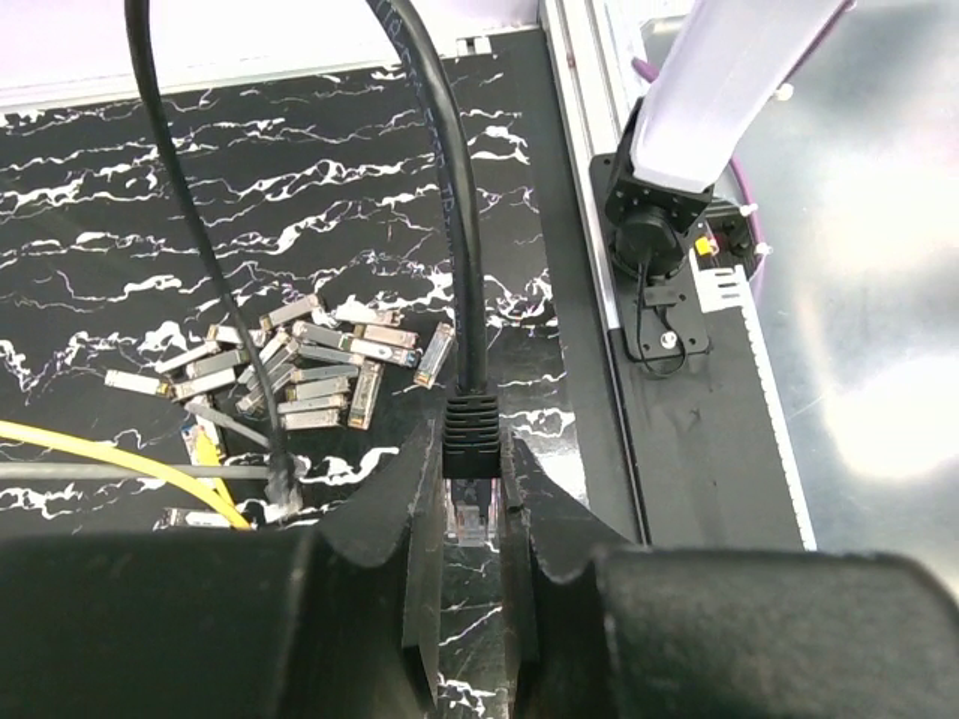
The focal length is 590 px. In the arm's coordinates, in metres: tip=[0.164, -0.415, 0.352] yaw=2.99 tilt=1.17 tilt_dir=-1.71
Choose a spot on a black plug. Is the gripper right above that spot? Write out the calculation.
Black plug: pixel (472, 427)
Where the gripper would land: (474, 440)
Error right in the image ≈ 0.001 m
Error up in the image ≈ -0.002 m
Image right, in the arm's axes = (cos(yaw), sin(yaw)) = (cos(2.99), sin(2.99)) = (-0.989, 0.151)
Image up, in the arm's axes = (-sin(yaw), cos(yaw)) = (-0.151, -0.989)
Move = error right × image right + error up × image up = 0.001 × (-0.989, 0.151) + (-0.002) × (-0.151, -0.989) = (-0.001, 0.002) m
Target = tip + move = (0.164, -0.415) + (-0.001, 0.002) = (0.163, -0.413) m
Length of the move = √((-0.001)² + 0.002²) = 0.002 m
Lined up (within 0.02 m)? 0.002 < 0.02, so yes
